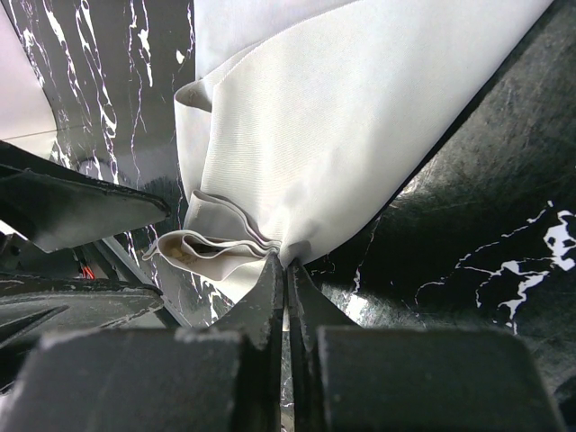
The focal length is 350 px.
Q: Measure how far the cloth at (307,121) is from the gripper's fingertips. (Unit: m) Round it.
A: 0.06
